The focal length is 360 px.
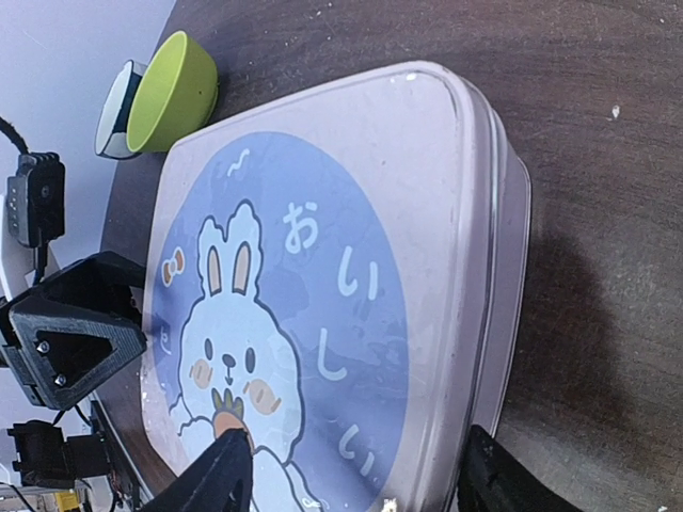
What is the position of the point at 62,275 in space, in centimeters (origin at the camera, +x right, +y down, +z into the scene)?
(-17.8, 1.4, 17.8)

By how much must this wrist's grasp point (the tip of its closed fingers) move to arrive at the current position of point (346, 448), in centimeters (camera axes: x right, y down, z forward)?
(-0.2, 0.1, 0.1)

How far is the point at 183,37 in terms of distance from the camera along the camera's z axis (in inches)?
9.69

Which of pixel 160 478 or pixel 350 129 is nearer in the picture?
pixel 350 129

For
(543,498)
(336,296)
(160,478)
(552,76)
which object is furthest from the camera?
(160,478)

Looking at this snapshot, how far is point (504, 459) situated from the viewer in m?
0.069

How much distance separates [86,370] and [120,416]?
0.314 metres

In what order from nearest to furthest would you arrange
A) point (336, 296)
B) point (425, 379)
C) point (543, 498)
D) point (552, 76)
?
1. point (543, 498)
2. point (425, 379)
3. point (336, 296)
4. point (552, 76)

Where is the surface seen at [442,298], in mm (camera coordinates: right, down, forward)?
(21, 10, 77)

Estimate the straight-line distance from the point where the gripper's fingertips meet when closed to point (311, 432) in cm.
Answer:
1.7

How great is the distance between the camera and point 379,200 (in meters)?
0.090

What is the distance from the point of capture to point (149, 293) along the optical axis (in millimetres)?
192

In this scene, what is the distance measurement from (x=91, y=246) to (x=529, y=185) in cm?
60.6

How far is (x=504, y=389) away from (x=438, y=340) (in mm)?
67

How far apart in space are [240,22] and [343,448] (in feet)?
1.138

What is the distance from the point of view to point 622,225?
0.336 ft

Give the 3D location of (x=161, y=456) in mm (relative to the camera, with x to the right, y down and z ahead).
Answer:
(-107, 117, 168)

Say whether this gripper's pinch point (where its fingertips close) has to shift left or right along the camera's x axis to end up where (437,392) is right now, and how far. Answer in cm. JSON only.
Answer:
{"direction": "right", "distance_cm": 1.9}

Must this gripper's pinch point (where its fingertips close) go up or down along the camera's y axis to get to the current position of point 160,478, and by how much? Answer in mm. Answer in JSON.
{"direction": "down", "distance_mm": 183}

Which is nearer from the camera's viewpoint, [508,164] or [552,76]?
[508,164]

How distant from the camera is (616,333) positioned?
0.100 metres

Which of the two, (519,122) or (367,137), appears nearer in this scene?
(367,137)

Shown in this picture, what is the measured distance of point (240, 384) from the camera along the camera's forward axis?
0.130 m

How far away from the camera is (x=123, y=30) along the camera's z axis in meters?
0.450

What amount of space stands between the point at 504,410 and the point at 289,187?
4.49 inches

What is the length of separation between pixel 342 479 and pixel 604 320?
0.335 feet

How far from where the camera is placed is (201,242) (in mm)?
156
